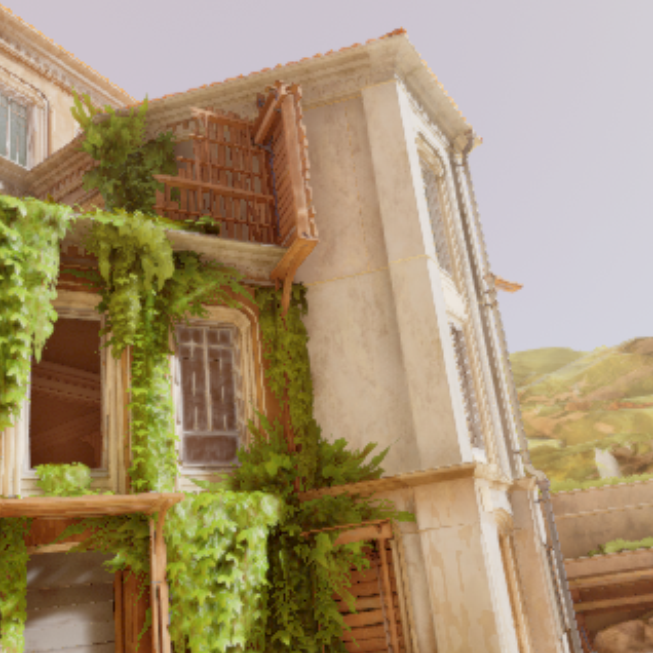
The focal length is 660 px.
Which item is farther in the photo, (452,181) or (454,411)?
(452,181)

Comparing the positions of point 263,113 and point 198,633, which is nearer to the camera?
point 198,633

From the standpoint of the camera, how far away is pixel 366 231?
12.6 meters

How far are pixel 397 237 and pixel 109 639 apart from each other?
8.07 meters

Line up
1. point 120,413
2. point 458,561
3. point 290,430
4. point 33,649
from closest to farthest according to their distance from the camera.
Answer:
point 33,649
point 458,561
point 120,413
point 290,430

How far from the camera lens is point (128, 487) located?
9.90 m

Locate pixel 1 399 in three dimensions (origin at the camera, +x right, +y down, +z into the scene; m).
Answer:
(-4.54, 1.08, 9.54)

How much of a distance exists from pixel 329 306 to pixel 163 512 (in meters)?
4.86

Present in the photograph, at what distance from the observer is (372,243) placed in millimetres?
12446

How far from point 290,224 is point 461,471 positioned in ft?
17.9

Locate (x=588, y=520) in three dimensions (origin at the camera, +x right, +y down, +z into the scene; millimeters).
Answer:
(6097, 4510, 14408)

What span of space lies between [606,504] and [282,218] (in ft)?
31.9

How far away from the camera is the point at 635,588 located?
12.9 metres

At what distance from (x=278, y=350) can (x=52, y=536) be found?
186 inches

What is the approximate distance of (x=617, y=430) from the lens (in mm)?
23031

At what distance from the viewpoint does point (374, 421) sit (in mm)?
11127

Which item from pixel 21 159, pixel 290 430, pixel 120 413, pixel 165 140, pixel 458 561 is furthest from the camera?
pixel 21 159

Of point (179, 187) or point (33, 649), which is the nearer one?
point (33, 649)

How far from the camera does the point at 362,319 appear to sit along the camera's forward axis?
39.1ft

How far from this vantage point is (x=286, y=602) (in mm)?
9811

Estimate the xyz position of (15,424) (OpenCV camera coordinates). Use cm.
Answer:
(-449, 147, 981)

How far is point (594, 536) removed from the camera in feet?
46.7

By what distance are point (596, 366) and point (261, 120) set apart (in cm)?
2041
